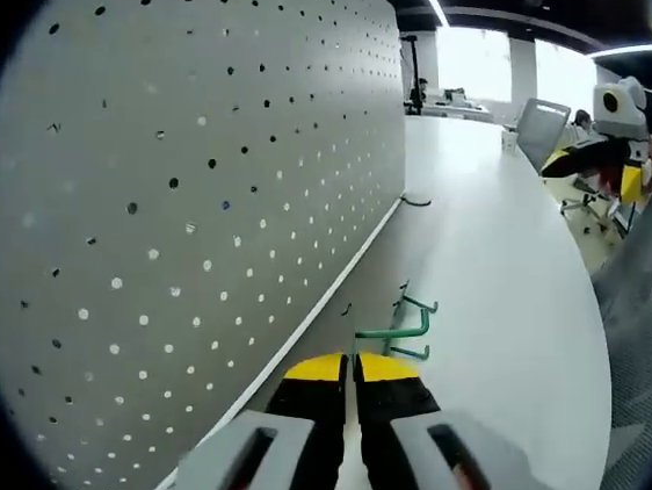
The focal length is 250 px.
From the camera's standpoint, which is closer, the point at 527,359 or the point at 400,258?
the point at 527,359

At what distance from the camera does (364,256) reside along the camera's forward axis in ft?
1.076

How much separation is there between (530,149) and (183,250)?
4.070 ft

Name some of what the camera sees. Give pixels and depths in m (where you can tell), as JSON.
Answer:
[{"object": "pegboard", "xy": [204, 187], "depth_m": 0.121}, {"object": "green hook", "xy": [392, 332]}]

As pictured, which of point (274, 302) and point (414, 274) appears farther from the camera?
point (414, 274)

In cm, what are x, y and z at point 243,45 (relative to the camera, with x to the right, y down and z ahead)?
(-5.4, -11.9, 10.6)

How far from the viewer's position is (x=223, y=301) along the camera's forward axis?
14.9 centimetres

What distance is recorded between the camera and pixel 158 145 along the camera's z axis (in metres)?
0.091

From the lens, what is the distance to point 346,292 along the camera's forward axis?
0.916 ft

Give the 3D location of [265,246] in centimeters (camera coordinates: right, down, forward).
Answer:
(-4.4, 0.1, 17.4)

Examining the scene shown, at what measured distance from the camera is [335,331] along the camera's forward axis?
9.27 inches

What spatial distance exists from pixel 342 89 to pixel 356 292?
0.716ft

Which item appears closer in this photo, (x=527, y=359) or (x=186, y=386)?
(x=186, y=386)

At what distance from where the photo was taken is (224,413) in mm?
160

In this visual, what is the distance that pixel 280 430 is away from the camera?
0.172 ft

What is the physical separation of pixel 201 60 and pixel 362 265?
279mm

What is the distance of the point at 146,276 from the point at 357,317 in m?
0.200

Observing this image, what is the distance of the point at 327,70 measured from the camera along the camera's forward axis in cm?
17.9
